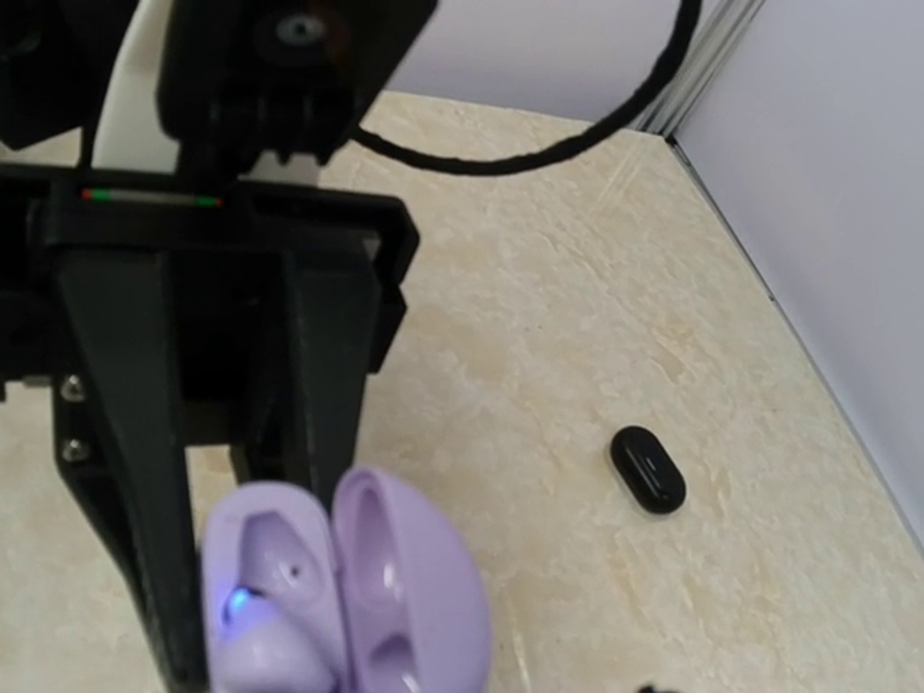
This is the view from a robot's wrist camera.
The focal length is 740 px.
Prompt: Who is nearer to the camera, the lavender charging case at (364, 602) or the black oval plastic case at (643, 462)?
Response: Looks like the lavender charging case.

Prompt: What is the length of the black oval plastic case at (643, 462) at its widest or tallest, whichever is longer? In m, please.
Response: About 0.065 m.

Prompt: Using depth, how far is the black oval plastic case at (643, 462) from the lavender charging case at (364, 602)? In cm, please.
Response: approx 40.8 cm

